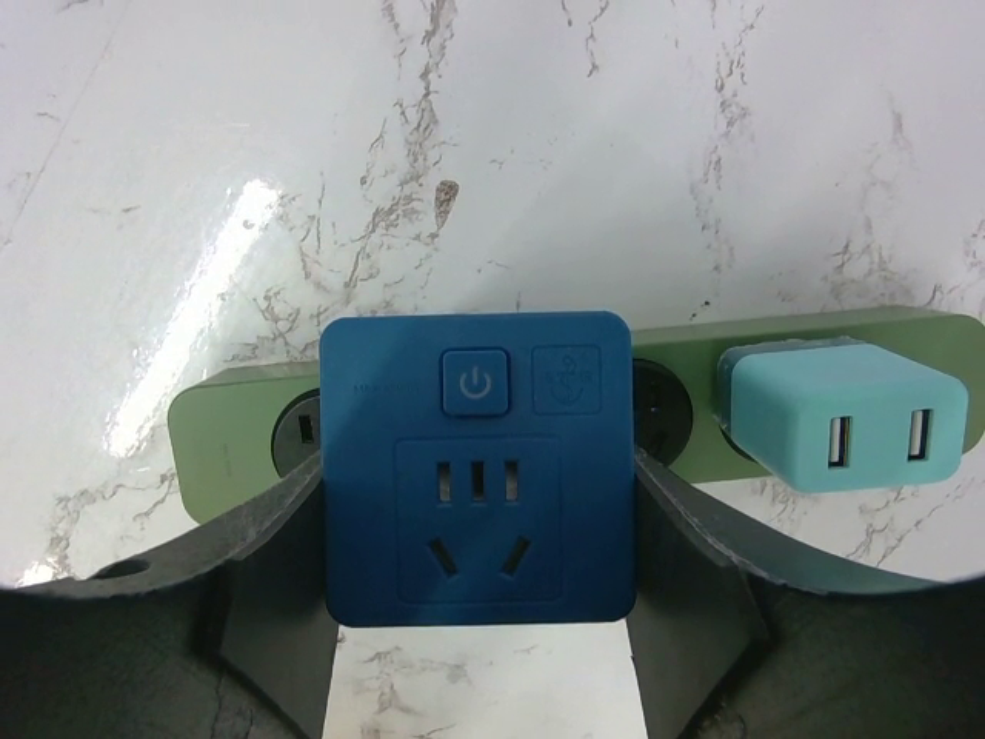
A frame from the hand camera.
Operator: Which half of the picture (right or left) would you mask so that the green power strip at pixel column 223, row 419 disappears?
Robot: left
Operator: If both were the same real size, which would look smaller in the photo: the blue cube plug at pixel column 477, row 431 or the green power strip?
Robot: the green power strip
Operator: Which way would a fan aimed from the blue cube plug at the green power strip push the air, left or right as seen by the camera?
Robot: left
Operator: Would it be wrong to deny that the teal USB adapter is to the right of the blue cube plug, from the camera's perspective?
Robot: yes
Operator: If a sonar at the camera pinged, whose echo would come back last, the blue cube plug or the green power strip?
Robot: the green power strip
Operator: From the camera's point of view, which way should the gripper move to get away from the teal USB adapter, right or left?
Robot: left
